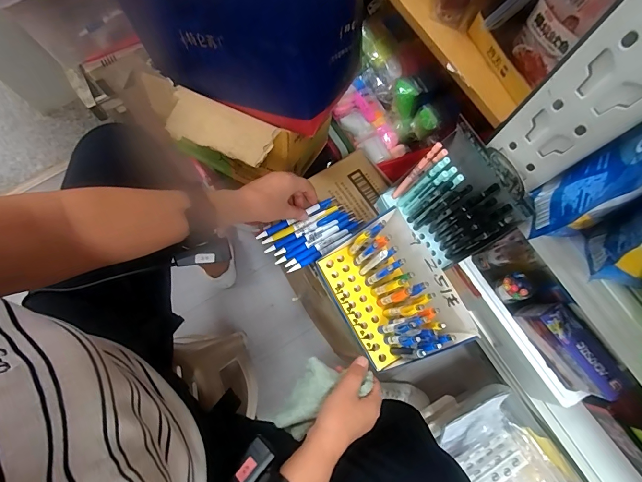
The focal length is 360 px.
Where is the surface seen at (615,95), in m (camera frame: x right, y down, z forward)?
(0.224, -0.111, 0.296)

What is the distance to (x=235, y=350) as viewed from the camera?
78.3 cm

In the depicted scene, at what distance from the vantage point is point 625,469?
0.687 m

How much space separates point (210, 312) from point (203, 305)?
2.6 cm

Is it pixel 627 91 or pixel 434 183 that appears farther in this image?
pixel 434 183

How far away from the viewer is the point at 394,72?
29.28 inches

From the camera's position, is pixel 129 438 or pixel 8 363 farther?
pixel 129 438

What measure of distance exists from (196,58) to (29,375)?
445mm

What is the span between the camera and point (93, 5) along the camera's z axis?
0.620 m

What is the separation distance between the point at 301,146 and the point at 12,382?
19.90 inches

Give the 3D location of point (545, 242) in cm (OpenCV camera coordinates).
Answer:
(26.3, 0.3, 44.5)

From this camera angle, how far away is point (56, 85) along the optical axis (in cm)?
90.7

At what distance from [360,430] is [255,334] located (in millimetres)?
517

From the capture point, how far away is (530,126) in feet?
1.248

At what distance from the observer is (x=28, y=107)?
0.983 metres

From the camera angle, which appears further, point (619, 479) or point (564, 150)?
point (619, 479)

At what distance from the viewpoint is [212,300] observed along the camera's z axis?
900mm

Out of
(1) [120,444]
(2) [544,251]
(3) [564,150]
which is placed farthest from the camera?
(2) [544,251]

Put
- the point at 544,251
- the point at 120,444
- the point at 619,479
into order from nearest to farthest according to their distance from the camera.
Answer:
1. the point at 120,444
2. the point at 544,251
3. the point at 619,479

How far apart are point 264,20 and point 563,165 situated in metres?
0.343

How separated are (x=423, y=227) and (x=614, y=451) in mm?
585

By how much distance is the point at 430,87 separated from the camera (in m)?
0.693

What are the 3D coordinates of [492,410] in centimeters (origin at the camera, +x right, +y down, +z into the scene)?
(34.0, 34.0, 74.1)
